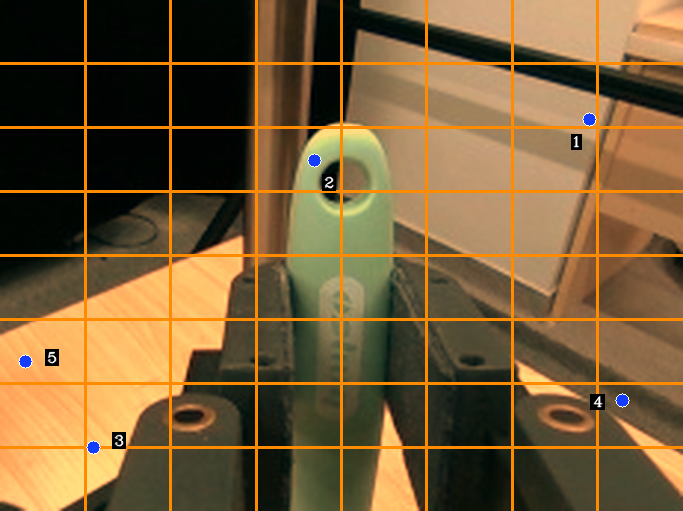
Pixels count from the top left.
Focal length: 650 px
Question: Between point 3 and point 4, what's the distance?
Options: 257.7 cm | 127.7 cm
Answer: 127.7 cm

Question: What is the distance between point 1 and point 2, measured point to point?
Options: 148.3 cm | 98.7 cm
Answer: 148.3 cm

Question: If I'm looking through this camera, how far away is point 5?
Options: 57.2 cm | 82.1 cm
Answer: 57.2 cm

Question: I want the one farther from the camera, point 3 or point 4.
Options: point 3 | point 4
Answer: point 4

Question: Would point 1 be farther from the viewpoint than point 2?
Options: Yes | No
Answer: Yes

